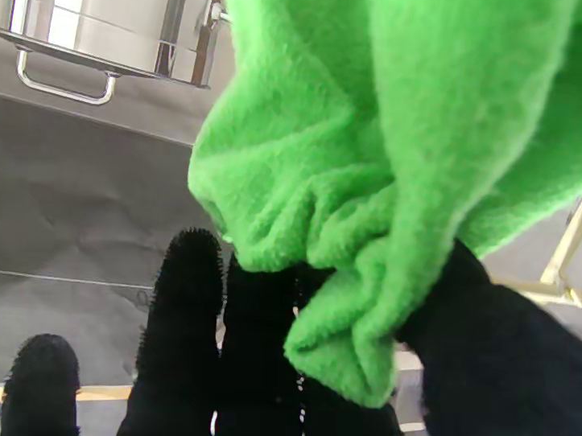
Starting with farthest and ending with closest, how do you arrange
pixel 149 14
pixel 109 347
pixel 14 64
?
pixel 109 347 → pixel 149 14 → pixel 14 64

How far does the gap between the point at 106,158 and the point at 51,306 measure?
175 mm

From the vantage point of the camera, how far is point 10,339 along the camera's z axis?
0.439m

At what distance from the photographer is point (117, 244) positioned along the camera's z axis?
471mm

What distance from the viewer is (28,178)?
418mm

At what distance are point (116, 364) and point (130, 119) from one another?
0.290 metres

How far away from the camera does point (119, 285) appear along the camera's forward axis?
48.4 cm

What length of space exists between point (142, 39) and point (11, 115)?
0.483 feet

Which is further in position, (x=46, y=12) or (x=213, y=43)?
(x=213, y=43)

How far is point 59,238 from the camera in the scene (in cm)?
44.2

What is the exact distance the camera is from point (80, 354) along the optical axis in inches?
18.95

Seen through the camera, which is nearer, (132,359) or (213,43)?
(213,43)

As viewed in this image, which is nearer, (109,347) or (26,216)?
(26,216)

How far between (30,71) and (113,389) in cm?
37.2

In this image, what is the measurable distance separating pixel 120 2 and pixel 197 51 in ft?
0.283

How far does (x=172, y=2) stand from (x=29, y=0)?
0.436 feet

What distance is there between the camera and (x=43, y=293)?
44.7cm

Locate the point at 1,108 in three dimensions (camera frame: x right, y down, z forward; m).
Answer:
(-0.275, -0.105, 0.398)

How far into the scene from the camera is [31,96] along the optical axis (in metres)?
0.407

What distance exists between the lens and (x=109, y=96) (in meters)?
0.436

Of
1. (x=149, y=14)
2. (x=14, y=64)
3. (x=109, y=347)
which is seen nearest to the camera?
(x=14, y=64)

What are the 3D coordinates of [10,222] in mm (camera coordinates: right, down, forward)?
(-283, 4, 418)

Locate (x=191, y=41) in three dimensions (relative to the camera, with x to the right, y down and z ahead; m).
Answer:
(-0.105, -0.183, 0.460)
